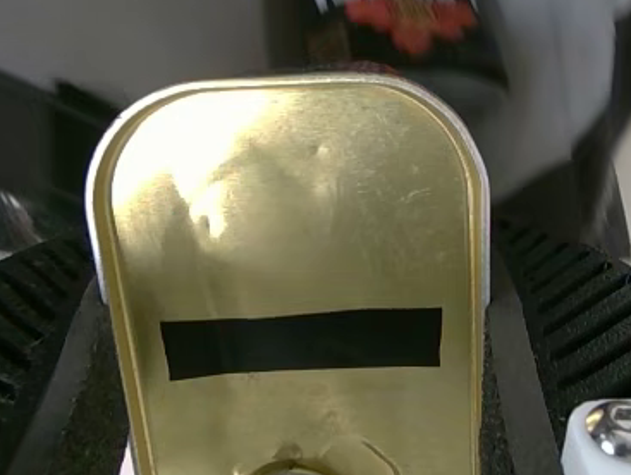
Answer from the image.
Calculate the distance from pixel (513, 369) to pixel (607, 355). I need it in meters.
=> Somewhere around 0.011 meters.
What's the camera depth reading for pixel (382, 264)? I need it in meters.
=> Roughly 0.095 meters from the viewpoint.
distance from camera to pixel (377, 121)? I need it in meters.
=> The camera is 0.090 meters from pixel (377, 121).
Which of the two, pixel (243, 360) or pixel (607, 355), is further from the camera?
=> I'd go with pixel (243, 360).
Q: distance between pixel (117, 260) and pixel (377, 121)? I need it in meters.
=> My estimate is 0.041 meters.
How far is pixel (324, 289) from pixel (382, 264)? I need it in meters.
=> Somewhere around 0.009 meters.
